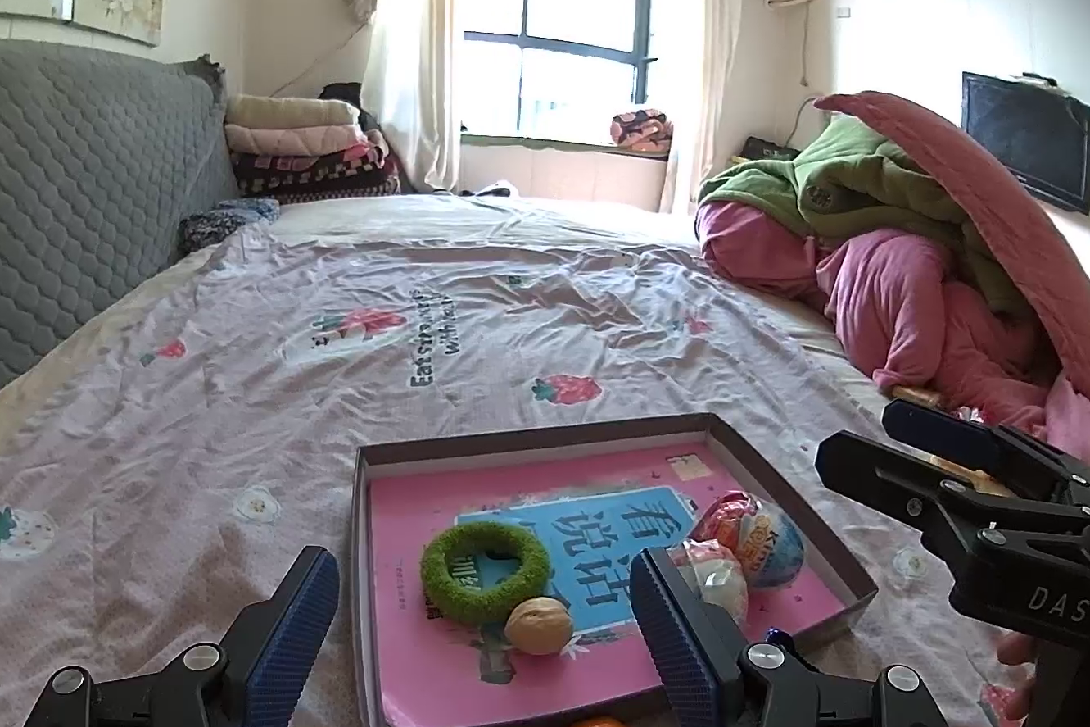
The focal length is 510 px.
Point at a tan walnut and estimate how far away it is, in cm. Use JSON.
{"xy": [536, 625], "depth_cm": 23.9}
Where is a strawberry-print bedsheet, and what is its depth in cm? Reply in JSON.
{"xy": [252, 368], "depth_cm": 49.4}
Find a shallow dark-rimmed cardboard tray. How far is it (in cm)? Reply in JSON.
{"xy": [650, 481], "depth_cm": 38.3}
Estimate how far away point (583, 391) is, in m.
0.510
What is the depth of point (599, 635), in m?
0.260
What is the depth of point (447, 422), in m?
0.452
